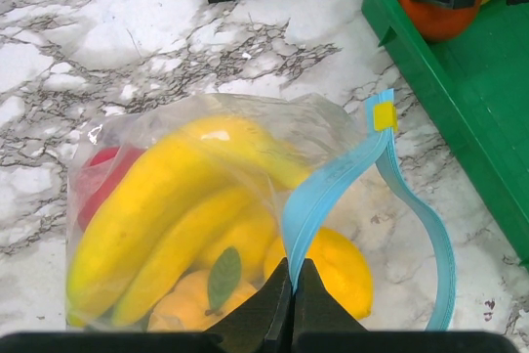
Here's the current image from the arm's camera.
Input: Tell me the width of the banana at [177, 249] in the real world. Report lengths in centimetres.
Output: Approximately 2 centimetres.
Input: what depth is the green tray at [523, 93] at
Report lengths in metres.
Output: About 0.39 metres from the camera.
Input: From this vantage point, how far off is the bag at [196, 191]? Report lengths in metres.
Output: I'd say 0.21 metres.
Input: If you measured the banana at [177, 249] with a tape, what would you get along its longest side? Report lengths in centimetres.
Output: Roughly 11 centimetres at its longest.
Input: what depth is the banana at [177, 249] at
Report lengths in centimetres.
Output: I'd say 22 centimetres.
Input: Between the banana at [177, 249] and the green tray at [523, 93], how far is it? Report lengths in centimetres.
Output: approx 37 centimetres
